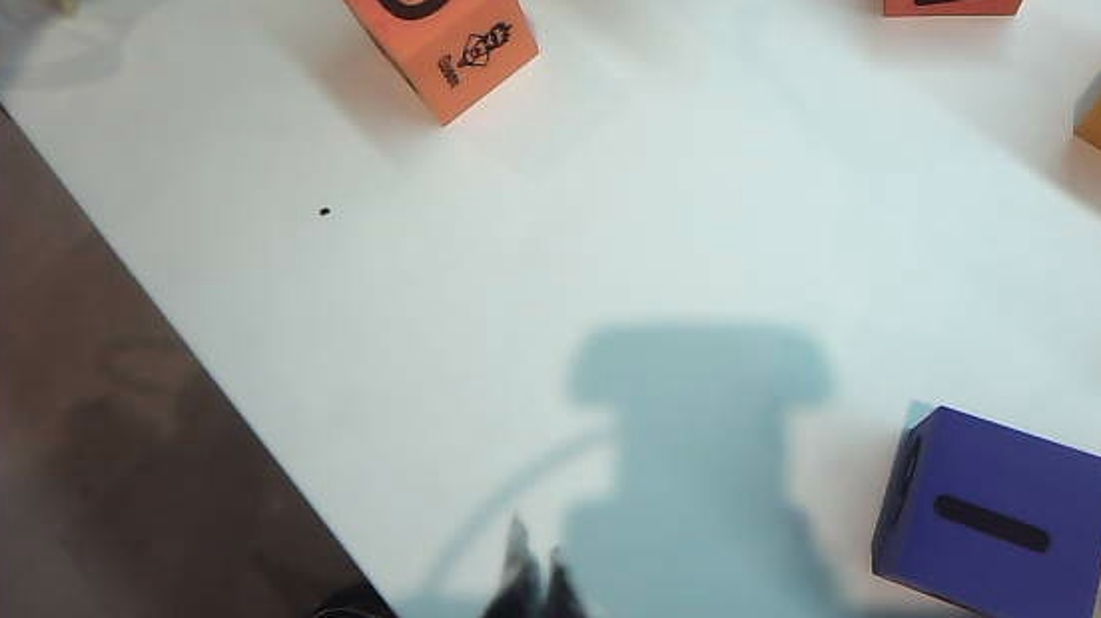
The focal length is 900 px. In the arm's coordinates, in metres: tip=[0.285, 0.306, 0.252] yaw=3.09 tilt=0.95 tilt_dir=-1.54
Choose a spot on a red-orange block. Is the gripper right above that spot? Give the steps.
Red-orange block: at (435, 2)
Spot straight below the gripper: (675, 604)
Gap right in the picture ≈ -0.086 m
Gap up in the picture ≈ 0.202 m
Picture right, in the arm's axes = (cos(yaw), sin(yaw)) = (cos(3.09), sin(3.09)) = (-0.999, 0.052)
Picture up, in the arm's axes = (-sin(yaw), cos(yaw)) = (-0.052, -0.999)
Move = gap right · picture right + gap up · picture up = -0.086 · (-0.999, 0.052) + 0.202 · (-0.052, -0.999) = (0.075, -0.206) m
Target = tip + move = (0.285, 0.306) + (0.075, -0.206) = (0.360, 0.100) m
Distance to move = √(0.075² + (-0.206)²) = 0.219 m
Lined up (within 0.02 m)? 0.219 ≥ 0.02, so no
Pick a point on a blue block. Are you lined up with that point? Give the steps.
Blue block: at (998, 515)
Spot straight below the gripper: (675, 604)
Gap right in the picture ≈ 0.093 m
Gap up in the picture ≈ 0.026 m
Picture right, in the arm's axes = (cos(yaw), sin(yaw)) = (cos(3.09), sin(3.09)) = (-0.999, 0.052)
Picture up, in the arm's axes = (-sin(yaw), cos(yaw)) = (-0.052, -0.999)
Move = gap right · picture right + gap up · picture up = 0.093 · (-0.999, 0.052) + 0.026 · (-0.052, -0.999) = (-0.094, -0.021) m
Target = tip + move = (0.285, 0.306) + (-0.094, -0.021) = (0.191, 0.285) m
Distance to move = √((-0.094)² + (-0.021)²) = 0.096 m
Lined up (within 0.02 m)? 0.096 ≥ 0.02, so no
